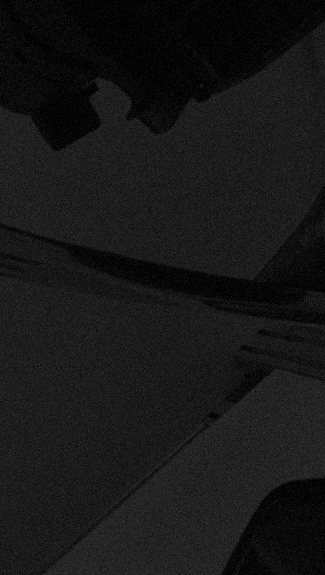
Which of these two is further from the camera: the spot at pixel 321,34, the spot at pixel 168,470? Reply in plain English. The spot at pixel 321,34, by depth.
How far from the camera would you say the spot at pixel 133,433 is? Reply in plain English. Roughly 0.745 m.
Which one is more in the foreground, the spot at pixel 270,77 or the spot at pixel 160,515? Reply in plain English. Closer: the spot at pixel 160,515
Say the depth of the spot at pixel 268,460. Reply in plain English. 0.571 m, roughly.
